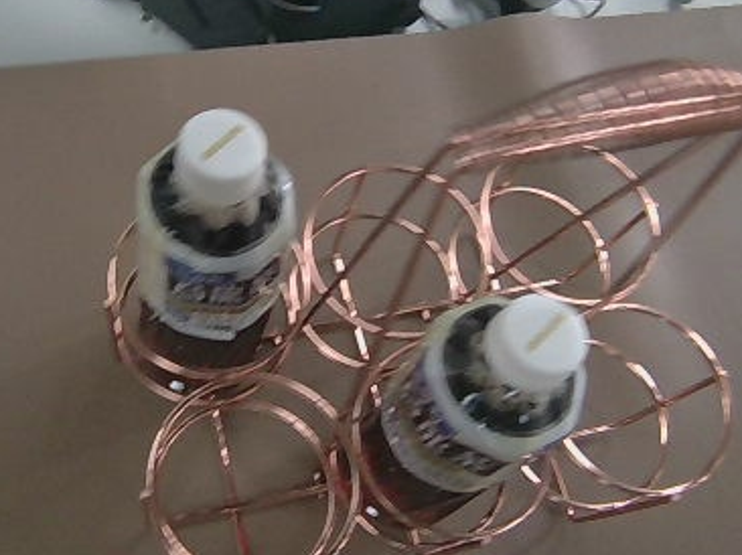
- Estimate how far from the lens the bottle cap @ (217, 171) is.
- Around 36.1 centimeters
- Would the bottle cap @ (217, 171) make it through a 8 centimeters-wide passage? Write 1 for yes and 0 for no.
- 1
